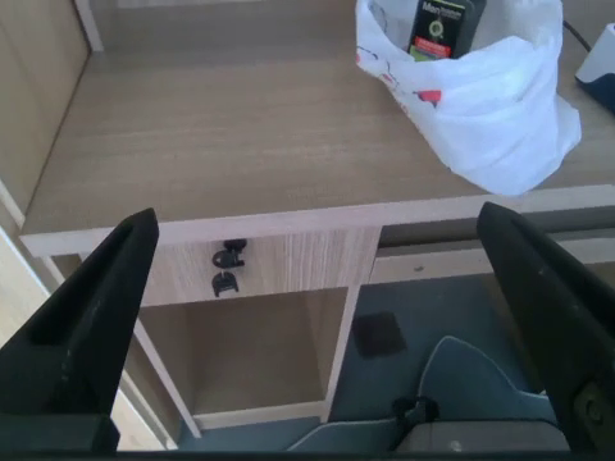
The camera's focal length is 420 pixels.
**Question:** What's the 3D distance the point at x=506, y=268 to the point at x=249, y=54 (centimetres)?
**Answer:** ~49.8cm.

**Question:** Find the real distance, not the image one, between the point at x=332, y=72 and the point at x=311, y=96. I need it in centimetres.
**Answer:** ~6.2cm.

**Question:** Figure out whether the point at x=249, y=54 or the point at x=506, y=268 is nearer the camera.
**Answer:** The point at x=506, y=268.

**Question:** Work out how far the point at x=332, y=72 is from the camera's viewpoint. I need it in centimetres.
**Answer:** ~51.6cm.

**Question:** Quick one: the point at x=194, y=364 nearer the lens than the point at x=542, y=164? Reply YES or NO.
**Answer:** NO.

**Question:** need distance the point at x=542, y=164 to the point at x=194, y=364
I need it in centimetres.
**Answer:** ~69.5cm.

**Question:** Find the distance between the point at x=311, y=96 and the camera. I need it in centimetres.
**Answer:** ~47.8cm.

